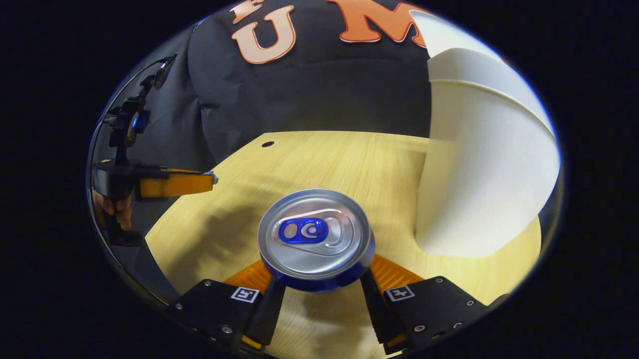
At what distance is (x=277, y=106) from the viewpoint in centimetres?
49.9

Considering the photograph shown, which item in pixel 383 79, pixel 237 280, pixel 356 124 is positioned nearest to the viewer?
pixel 237 280

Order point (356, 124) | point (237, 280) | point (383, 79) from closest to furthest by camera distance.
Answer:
point (237, 280)
point (383, 79)
point (356, 124)

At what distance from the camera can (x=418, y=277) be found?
7.7 centimetres

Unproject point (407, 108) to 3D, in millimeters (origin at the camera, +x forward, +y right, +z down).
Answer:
(355, 246, -239)

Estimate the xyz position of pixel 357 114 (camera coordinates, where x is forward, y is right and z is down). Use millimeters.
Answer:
(446, 114, -243)

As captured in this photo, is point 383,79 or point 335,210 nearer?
point 335,210

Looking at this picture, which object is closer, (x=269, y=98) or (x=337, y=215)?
(x=337, y=215)

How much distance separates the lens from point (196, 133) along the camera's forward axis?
43.4 cm

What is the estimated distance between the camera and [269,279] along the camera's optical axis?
8.9cm

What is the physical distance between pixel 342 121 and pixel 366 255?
48.9 centimetres

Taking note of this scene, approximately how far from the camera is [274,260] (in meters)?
0.084

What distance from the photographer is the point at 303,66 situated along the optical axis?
364 millimetres

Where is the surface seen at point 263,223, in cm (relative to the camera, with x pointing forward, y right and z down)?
(9.8, -3.8, 3.0)

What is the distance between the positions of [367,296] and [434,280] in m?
0.045

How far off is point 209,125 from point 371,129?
633 millimetres

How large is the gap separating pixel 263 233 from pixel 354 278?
6.7 cm

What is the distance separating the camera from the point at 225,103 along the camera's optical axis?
1.624ft

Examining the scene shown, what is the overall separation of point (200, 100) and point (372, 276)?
30.49 inches

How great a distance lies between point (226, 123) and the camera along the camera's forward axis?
0.548 meters

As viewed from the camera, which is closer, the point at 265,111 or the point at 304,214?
the point at 304,214

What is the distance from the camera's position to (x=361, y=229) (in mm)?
89

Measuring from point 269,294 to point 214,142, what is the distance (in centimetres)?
68.5
